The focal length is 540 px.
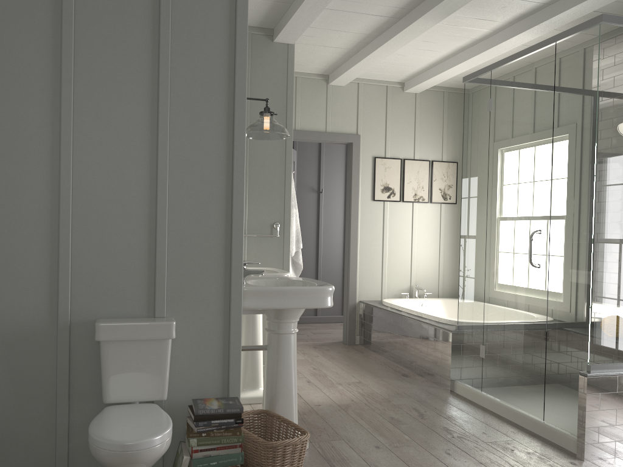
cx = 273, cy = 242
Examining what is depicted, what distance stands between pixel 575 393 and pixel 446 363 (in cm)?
118

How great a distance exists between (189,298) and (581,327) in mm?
2130

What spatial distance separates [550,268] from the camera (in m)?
3.16

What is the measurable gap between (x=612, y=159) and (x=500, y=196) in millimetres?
785

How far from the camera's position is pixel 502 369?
11.7 feet

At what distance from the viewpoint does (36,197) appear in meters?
2.25

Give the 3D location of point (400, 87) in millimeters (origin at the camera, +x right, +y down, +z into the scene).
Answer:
(1348, -1637, 5709)

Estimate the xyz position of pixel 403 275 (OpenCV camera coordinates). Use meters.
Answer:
(1.39, 0.36, 5.77)

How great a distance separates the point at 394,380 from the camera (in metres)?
4.29

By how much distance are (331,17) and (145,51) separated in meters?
2.11

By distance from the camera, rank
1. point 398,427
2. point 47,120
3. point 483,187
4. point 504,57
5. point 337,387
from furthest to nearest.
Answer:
point 504,57
point 337,387
point 483,187
point 398,427
point 47,120

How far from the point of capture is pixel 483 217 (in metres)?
3.76

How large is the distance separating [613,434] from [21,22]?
3.52 metres

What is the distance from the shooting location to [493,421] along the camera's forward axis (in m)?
3.42

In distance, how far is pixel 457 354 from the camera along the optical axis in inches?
159

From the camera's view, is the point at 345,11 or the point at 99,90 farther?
the point at 345,11

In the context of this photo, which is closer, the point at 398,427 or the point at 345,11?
the point at 398,427

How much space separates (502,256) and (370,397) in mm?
1343

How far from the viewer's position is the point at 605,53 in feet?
9.37

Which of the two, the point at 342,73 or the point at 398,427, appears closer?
the point at 398,427

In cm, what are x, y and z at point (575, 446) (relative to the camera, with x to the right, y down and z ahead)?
(164, 111, 293)

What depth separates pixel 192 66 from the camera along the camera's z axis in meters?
2.40

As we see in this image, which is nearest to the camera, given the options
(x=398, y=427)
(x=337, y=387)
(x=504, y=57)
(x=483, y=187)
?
(x=398, y=427)
